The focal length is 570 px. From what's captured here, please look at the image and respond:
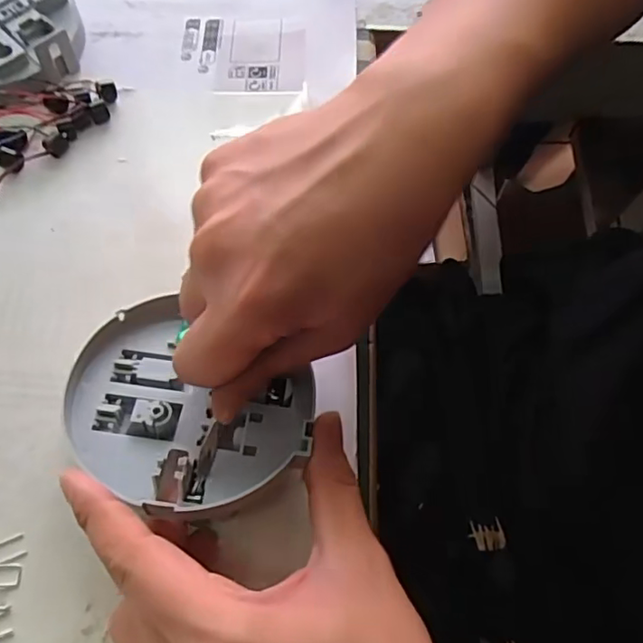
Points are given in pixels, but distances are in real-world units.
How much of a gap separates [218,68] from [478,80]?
0.204 m

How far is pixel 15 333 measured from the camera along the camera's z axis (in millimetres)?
275

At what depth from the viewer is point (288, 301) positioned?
0.639 feet

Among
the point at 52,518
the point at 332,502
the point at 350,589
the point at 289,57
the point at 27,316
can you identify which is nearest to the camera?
the point at 350,589

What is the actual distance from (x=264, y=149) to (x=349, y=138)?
1.29 inches

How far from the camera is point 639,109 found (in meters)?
0.448

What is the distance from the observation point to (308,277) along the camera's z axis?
0.195 metres

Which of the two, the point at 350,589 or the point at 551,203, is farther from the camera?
the point at 551,203

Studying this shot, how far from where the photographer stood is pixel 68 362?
10.77 inches

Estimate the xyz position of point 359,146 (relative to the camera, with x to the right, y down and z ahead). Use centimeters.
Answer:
(1.2, -5.9, 19.7)

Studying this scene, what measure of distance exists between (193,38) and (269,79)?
0.062 meters

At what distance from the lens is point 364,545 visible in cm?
20.9

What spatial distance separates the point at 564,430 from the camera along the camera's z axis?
381mm

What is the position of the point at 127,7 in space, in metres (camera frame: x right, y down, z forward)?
(-0.130, -0.208, 0.376)

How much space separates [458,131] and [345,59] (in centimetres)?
17.9

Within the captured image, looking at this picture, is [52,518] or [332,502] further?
[52,518]

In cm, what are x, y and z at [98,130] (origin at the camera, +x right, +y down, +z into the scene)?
(-13.3, -11.3, 33.2)

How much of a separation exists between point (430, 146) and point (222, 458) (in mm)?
143

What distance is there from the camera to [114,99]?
33.8 cm

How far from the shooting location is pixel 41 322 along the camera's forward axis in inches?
11.03

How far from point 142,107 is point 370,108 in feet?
0.641

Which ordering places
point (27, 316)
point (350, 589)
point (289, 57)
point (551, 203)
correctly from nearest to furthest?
point (350, 589)
point (27, 316)
point (289, 57)
point (551, 203)

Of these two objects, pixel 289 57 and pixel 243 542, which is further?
pixel 289 57
